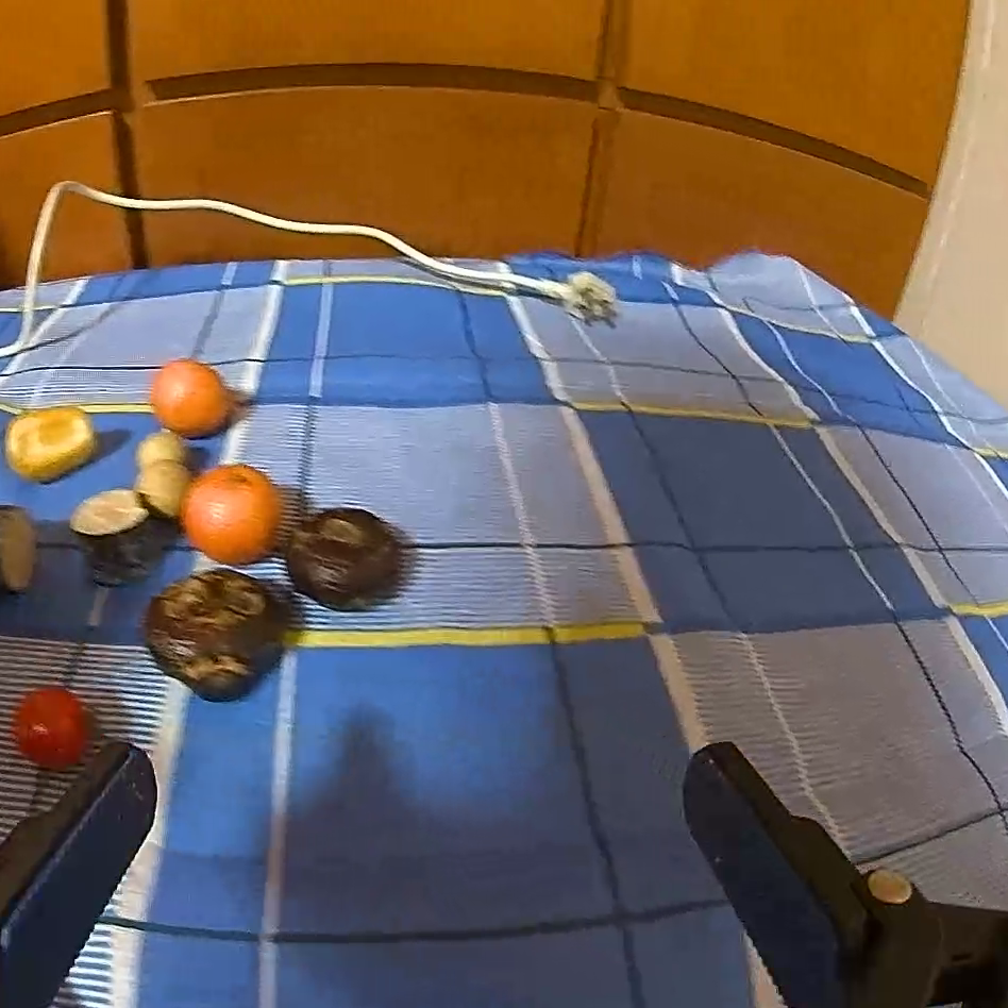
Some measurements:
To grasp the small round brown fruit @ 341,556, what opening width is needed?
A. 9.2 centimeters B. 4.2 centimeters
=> B
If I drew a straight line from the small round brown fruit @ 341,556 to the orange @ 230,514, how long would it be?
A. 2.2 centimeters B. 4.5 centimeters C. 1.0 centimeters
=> B
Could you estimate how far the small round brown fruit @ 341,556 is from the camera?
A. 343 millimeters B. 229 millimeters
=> B
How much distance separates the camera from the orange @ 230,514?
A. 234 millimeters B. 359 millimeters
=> A
